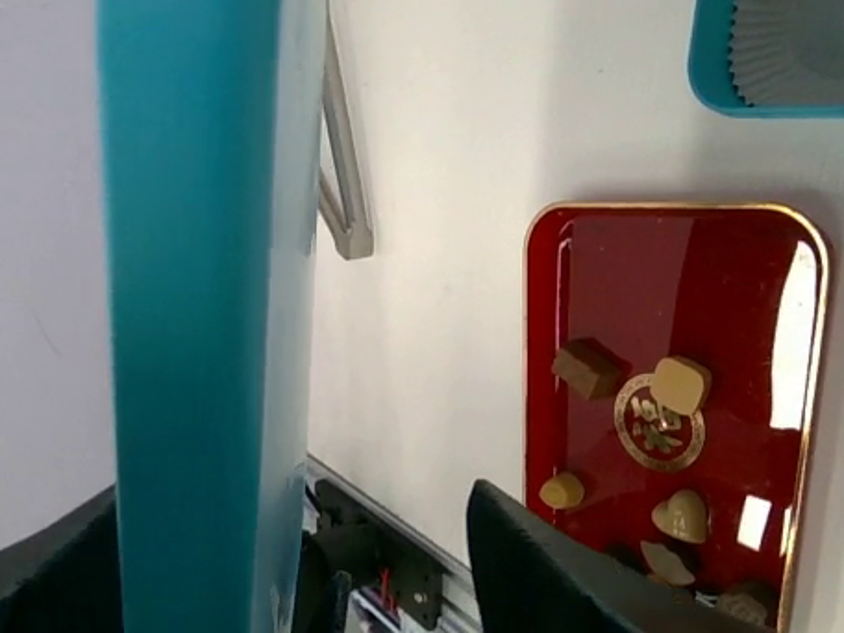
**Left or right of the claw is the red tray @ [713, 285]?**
right

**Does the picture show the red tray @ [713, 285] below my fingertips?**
no

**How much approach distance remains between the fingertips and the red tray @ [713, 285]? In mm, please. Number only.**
184

